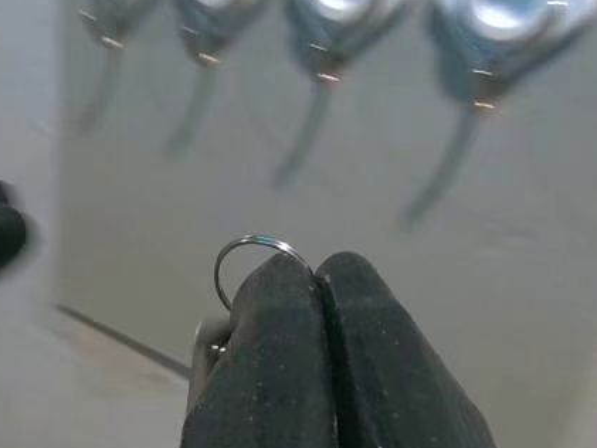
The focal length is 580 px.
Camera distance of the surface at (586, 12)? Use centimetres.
The camera is 17.1 cm from the surface at (586, 12).
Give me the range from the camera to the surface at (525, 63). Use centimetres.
I'd say 18.6 cm.
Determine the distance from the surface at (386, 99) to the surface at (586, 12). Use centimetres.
Around 6.7 cm, point to point.
